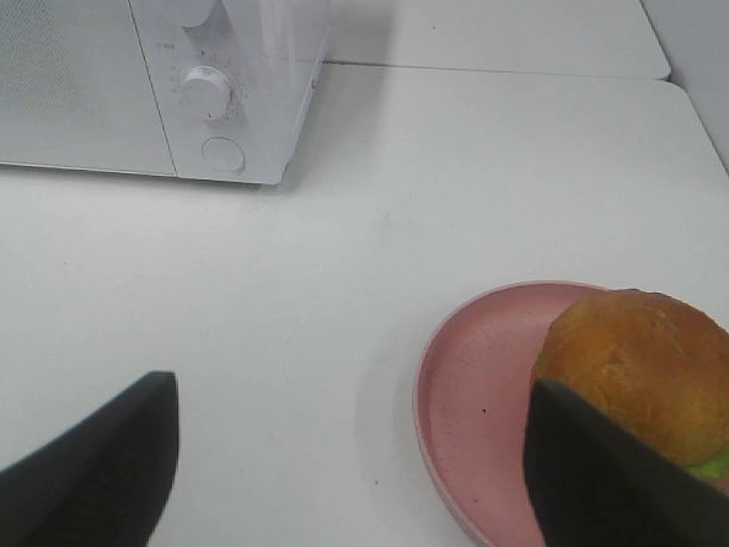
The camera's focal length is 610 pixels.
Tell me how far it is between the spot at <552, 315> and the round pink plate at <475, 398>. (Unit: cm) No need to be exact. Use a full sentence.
distance from the spot at <552, 315> to the round pink plate at <475, 398> is roughly 9 cm
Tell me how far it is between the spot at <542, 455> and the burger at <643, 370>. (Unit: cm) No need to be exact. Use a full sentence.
distance from the spot at <542, 455> to the burger at <643, 370> is roughly 21 cm
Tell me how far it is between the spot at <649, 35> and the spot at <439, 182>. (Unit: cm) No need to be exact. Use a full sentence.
distance from the spot at <649, 35> to the spot at <439, 182> is roughly 38 cm
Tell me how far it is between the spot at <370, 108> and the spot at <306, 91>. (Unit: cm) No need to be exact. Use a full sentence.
distance from the spot at <370, 108> to the spot at <306, 91> is roughly 7 cm
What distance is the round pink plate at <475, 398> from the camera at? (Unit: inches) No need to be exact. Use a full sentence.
From where the picture was taken, the round pink plate at <475, 398> is about 16 in away.
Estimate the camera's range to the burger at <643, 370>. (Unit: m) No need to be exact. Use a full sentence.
The estimated depth of the burger at <643, 370> from the camera is 0.30 m.
